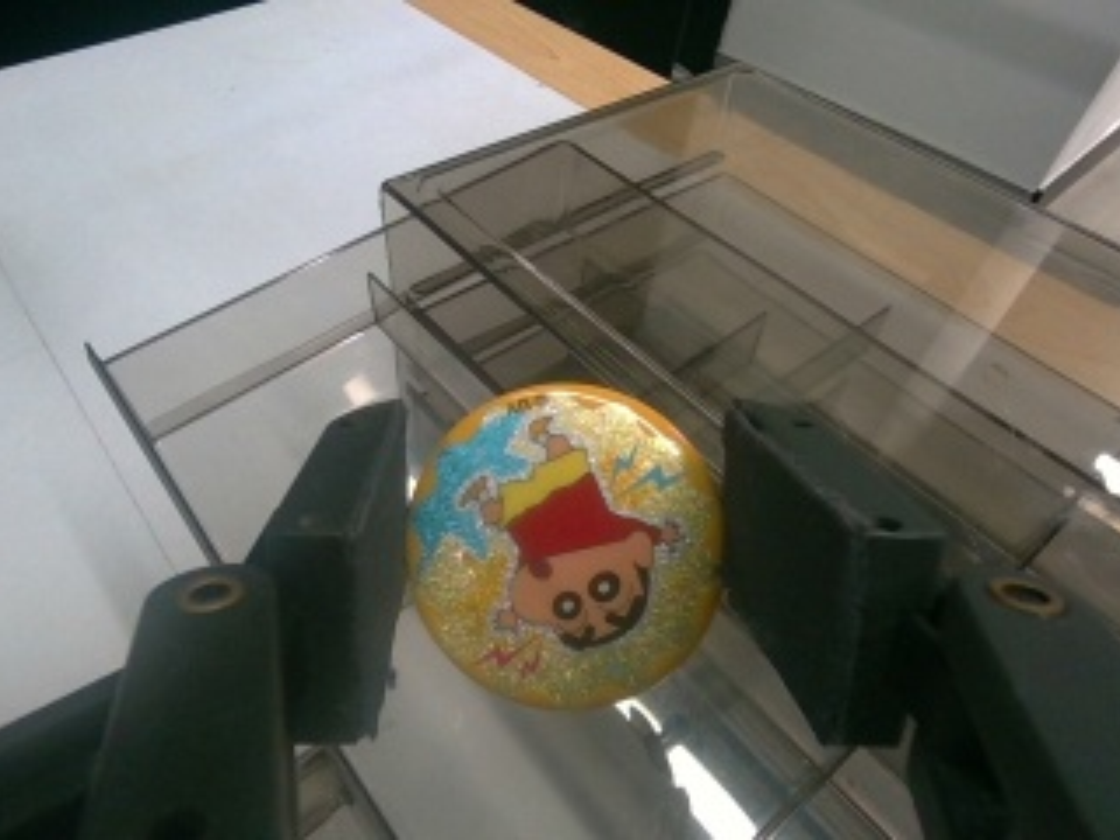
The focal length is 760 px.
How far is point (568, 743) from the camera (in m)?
0.200
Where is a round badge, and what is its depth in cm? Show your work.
Position in the image: (565, 519)
Opposite edges: (563, 386), (563, 705)
Size in pixels = 705 - 386 = 319 px
Actual size ≈ 3.6 cm
Distance from the camera = focal length * actual size / size in pixels = 760 * 3.6 / 319 = 8.6 cm
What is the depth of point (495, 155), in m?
0.192
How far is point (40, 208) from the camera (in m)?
0.346
